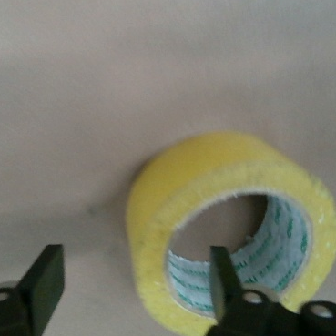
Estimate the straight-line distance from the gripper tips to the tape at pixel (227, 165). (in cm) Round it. 7
